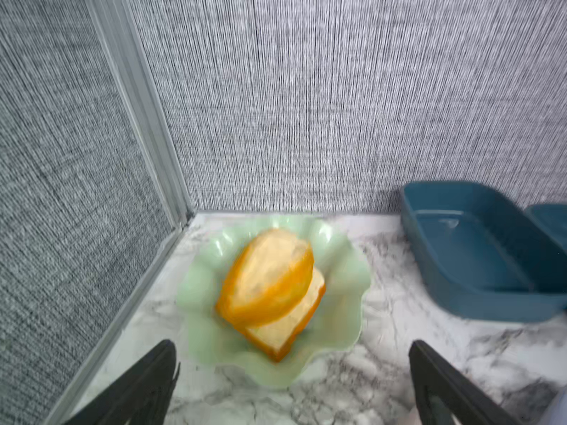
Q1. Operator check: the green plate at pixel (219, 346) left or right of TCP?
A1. Left, I think.

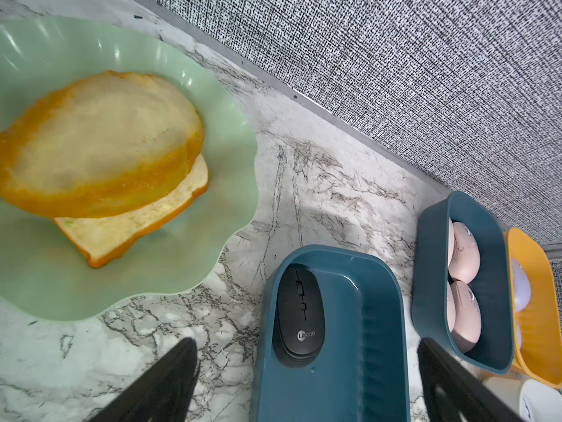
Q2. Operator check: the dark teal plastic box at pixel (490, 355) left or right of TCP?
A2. Right, I think.

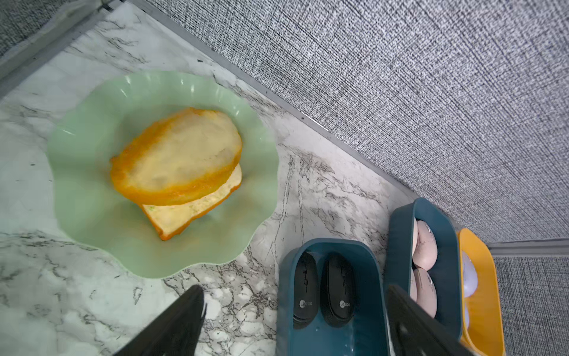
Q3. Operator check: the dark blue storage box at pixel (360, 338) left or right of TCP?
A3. Right, I think.

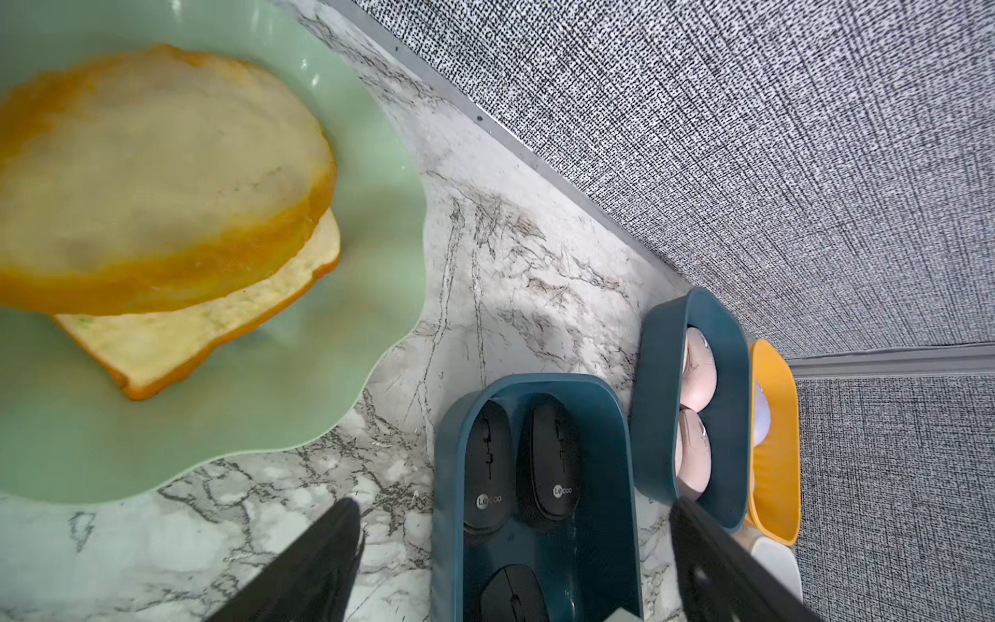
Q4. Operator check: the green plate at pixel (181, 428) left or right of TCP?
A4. Left, I think.

